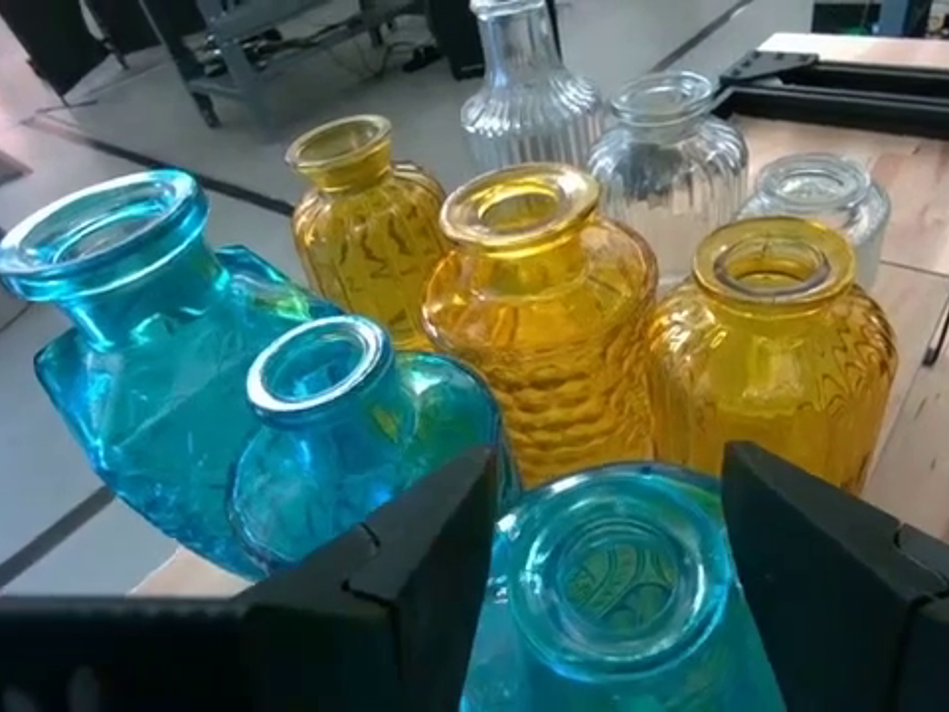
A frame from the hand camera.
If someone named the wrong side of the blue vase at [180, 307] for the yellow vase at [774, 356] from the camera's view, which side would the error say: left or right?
Left
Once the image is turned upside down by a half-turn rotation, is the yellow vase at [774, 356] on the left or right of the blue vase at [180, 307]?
Left
